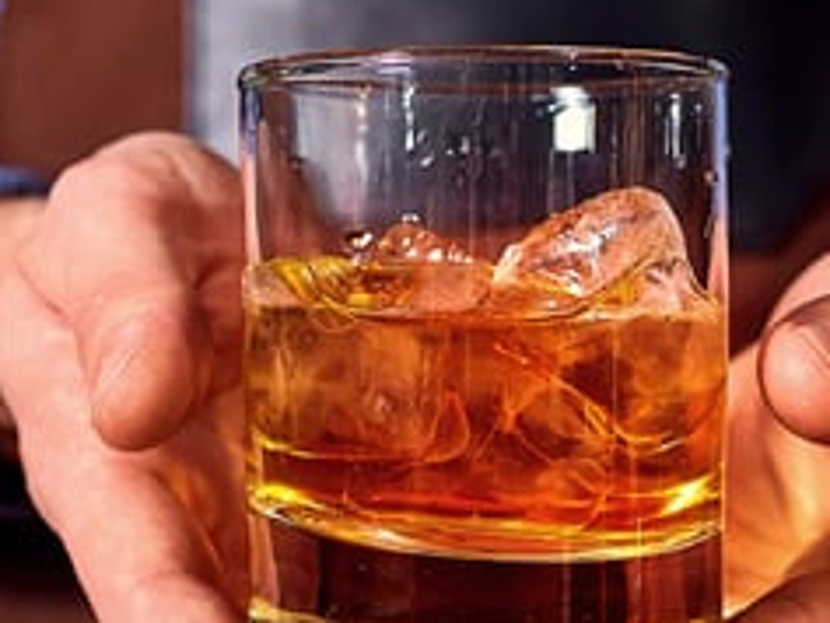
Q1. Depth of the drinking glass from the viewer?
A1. Roughly 59.7 centimetres from the viewpoint.

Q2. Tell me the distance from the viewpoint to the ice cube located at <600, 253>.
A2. Its depth is about 59.7 centimetres.

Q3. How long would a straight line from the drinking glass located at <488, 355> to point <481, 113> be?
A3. They're about 3.9 centimetres apart.

